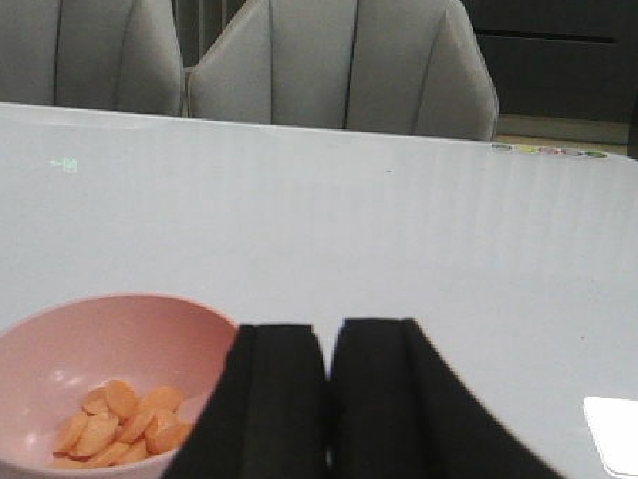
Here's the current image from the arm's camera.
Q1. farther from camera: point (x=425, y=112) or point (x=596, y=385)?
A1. Point (x=425, y=112).

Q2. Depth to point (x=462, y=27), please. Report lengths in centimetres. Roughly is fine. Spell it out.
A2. One hundred seven centimetres.

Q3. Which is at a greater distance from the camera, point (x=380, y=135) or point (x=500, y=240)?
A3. Point (x=380, y=135).

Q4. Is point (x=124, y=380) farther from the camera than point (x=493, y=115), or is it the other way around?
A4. Point (x=493, y=115).

